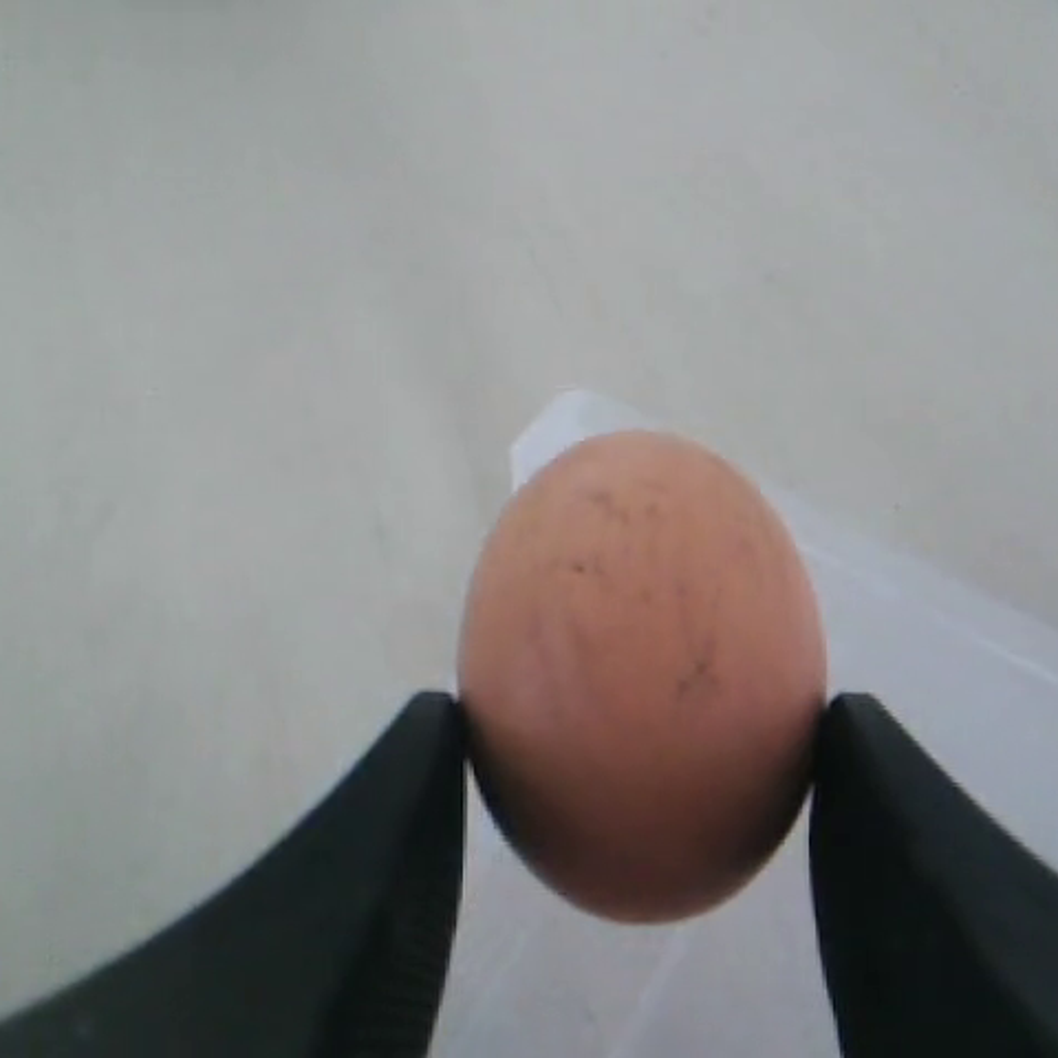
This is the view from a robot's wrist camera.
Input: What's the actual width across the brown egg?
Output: 3.7 centimeters
